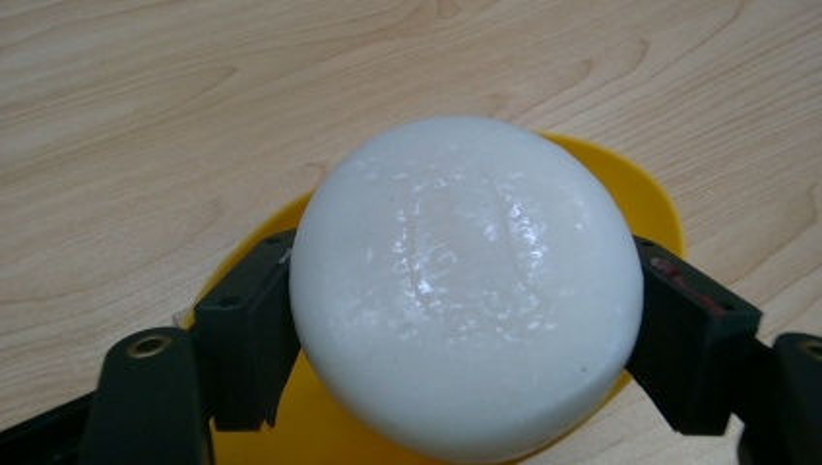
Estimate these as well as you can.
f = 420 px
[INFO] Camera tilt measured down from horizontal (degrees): 69 deg
